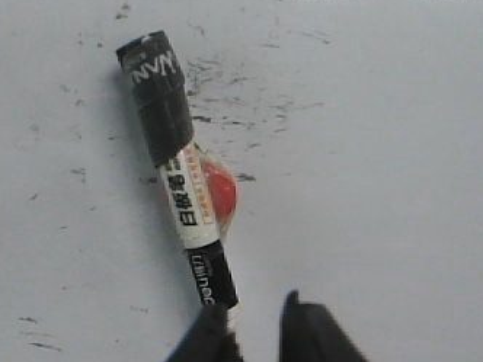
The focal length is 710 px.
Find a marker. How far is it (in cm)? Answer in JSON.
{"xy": [149, 63], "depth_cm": 25.5}
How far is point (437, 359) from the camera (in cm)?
33.2
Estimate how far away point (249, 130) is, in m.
0.292
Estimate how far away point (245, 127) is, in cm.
29.1
